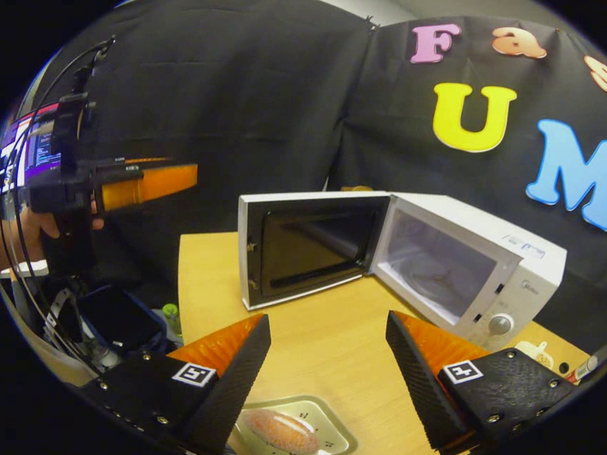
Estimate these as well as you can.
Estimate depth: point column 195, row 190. 109.8cm
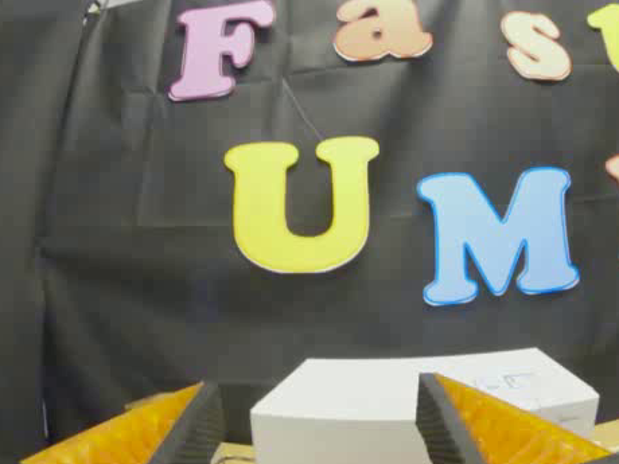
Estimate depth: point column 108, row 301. 92.6cm
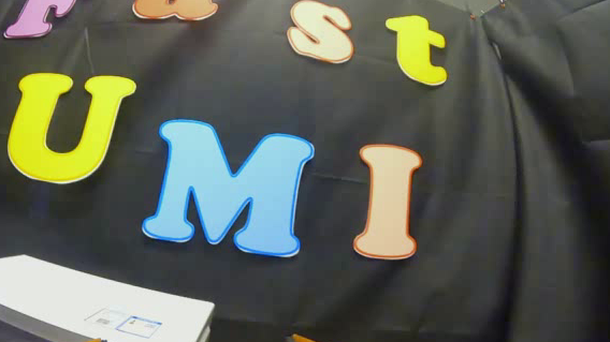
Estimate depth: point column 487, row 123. 84.1cm
